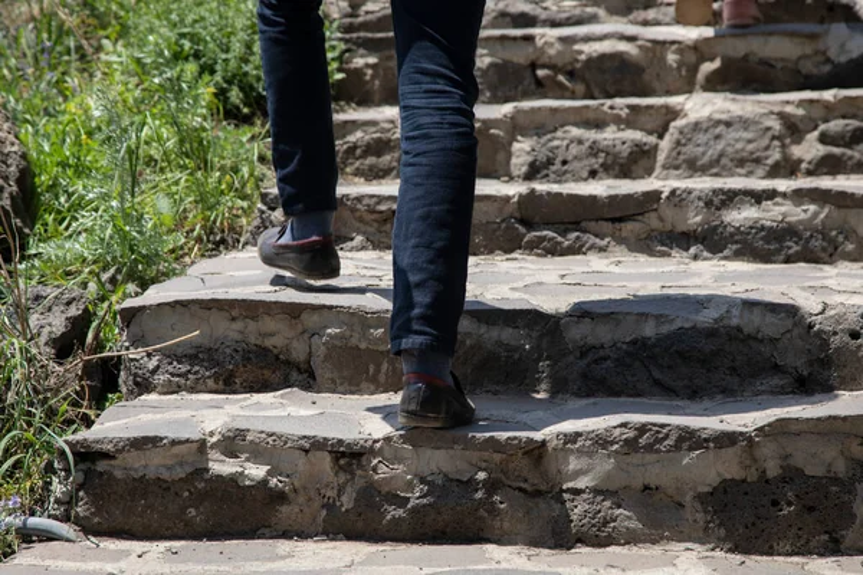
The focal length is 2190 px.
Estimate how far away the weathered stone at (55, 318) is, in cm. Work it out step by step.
Endpoints: (59, 287), (59, 359)
Physical span: about 18.7 cm
Apparent span = 359 - 287 = 72 px
Depth = focal length * physical span / apparent span = 2190 * 18.7 / 72 = 568.8 cm
